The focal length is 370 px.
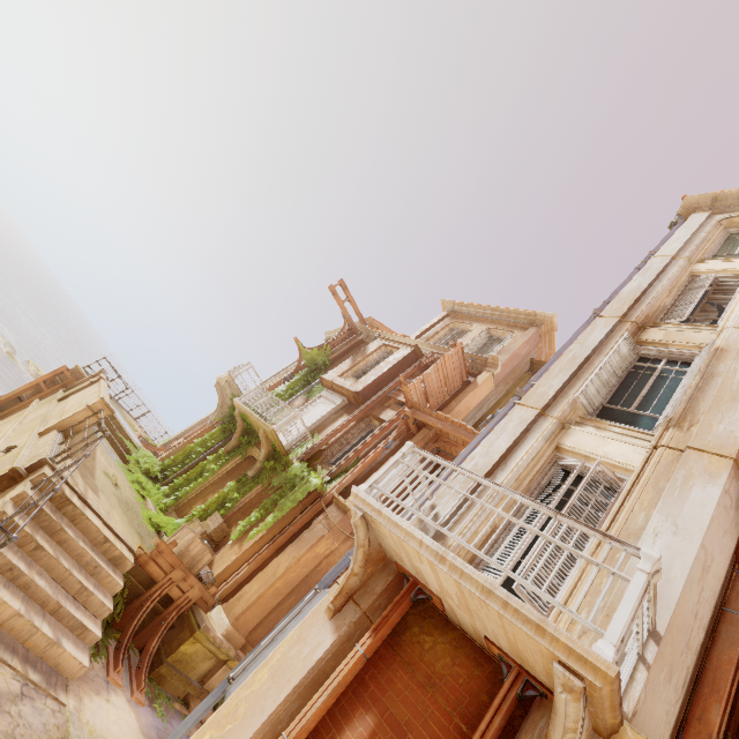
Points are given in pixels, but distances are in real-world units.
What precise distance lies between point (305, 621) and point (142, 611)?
5.31m

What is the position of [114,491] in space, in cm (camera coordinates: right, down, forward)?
(-704, 337, 1021)

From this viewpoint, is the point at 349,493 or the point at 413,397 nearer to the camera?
the point at 349,493

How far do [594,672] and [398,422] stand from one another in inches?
458

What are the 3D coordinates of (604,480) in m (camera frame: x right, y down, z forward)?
(3.84, 1.82, 6.04)

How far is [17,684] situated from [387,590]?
5.09m

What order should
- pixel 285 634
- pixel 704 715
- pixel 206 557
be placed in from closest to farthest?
pixel 704 715 → pixel 285 634 → pixel 206 557

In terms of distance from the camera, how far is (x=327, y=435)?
571 inches

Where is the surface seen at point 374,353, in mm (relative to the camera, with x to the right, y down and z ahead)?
(261, -784, 18578)

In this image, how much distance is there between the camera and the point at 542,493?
6.07 m

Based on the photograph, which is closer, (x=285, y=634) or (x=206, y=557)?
(x=285, y=634)

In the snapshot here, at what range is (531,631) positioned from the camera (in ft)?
10.4

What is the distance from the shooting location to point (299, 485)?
40.0 ft

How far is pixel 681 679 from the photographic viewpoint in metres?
3.86

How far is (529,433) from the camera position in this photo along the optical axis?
6926 mm

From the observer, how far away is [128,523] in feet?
30.6

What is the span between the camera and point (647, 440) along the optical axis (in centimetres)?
621

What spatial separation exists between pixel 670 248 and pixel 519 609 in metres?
12.5

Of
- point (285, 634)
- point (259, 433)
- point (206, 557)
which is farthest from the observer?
point (259, 433)

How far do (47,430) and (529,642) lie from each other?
11020 millimetres

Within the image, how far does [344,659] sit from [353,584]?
85 cm

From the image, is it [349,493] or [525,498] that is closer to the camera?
[525,498]

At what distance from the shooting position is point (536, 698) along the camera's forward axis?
3879 mm
